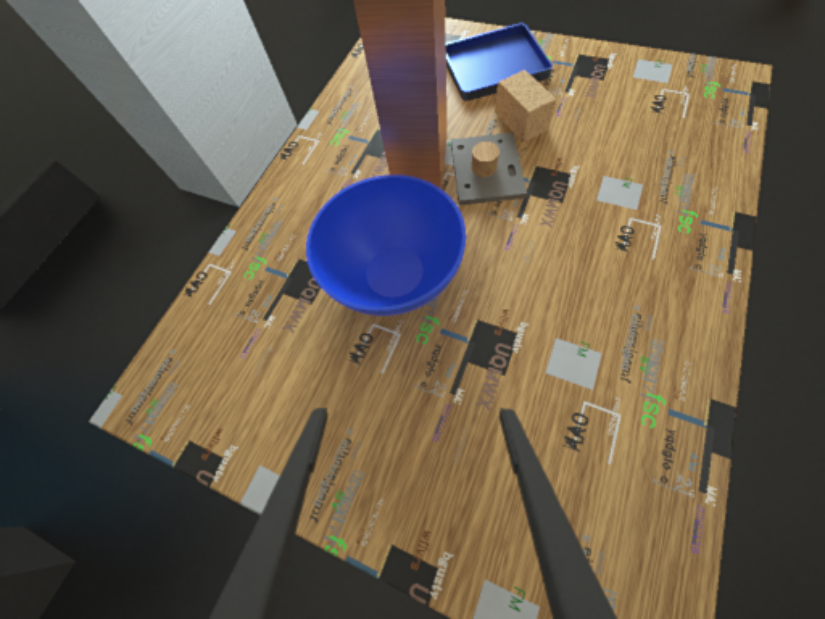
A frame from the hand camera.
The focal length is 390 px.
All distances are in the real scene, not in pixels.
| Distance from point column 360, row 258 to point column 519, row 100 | 27.2 cm |
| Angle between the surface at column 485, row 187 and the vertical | 90 degrees |
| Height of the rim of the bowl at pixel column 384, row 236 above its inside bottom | 6.6 cm |
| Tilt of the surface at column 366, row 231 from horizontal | 48 degrees |
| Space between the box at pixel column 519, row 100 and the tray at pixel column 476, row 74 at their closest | 2.7 cm |
